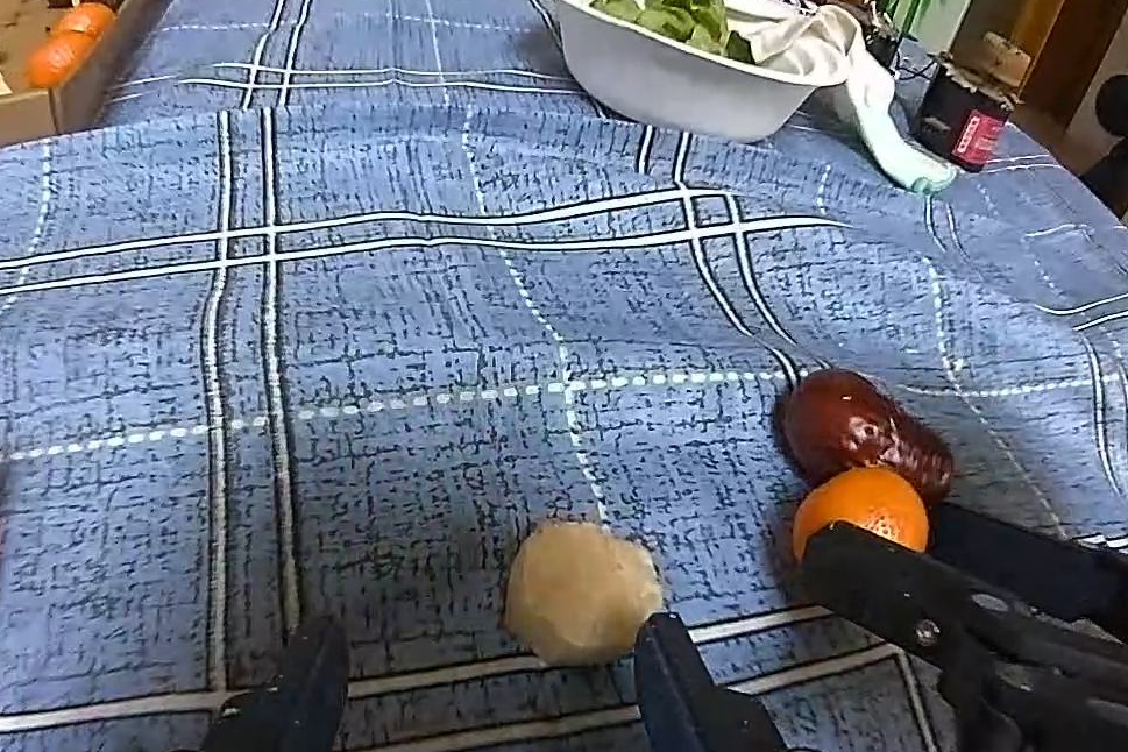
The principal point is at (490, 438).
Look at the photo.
**pos of the dark red date relative to cam, x right, y down, z forward, in cm**
(9.4, -0.2, 16.4)

